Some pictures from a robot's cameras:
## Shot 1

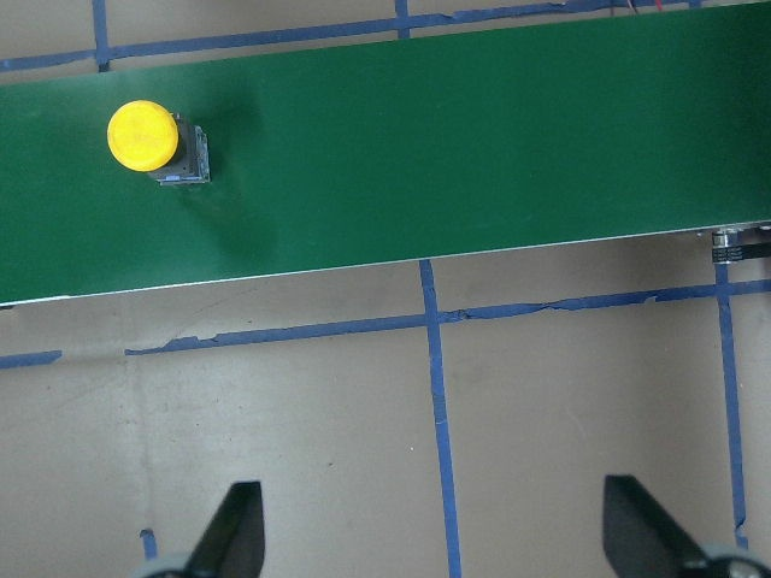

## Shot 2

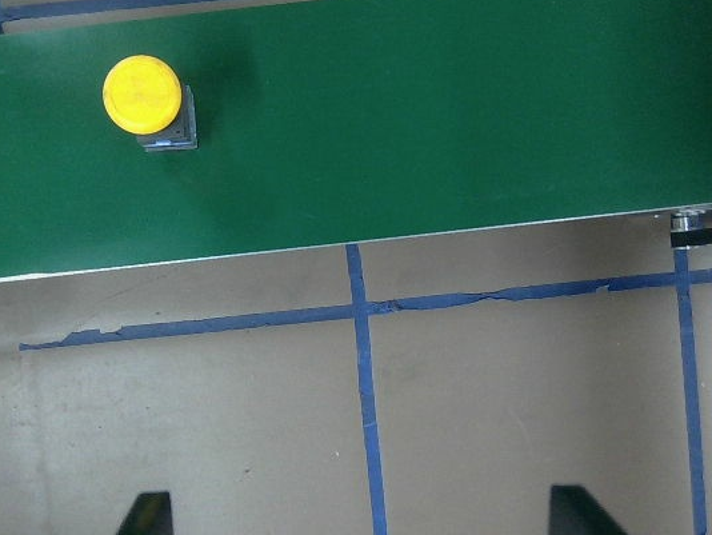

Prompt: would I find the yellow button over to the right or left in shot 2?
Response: left

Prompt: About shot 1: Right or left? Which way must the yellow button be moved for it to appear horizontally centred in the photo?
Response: right

